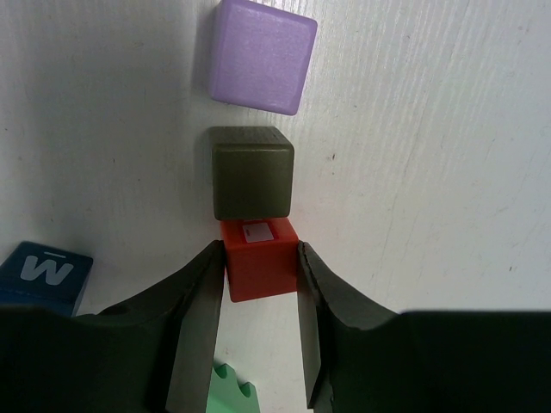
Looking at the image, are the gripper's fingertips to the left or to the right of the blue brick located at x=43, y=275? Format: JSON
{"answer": "right"}
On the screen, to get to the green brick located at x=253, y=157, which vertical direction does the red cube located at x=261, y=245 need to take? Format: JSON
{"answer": "up"}
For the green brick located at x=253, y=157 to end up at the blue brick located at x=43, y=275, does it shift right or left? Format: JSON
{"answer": "left"}
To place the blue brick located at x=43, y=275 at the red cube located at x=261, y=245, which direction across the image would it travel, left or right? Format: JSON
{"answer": "right"}
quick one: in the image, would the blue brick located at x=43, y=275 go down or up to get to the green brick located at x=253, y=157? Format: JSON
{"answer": "up"}
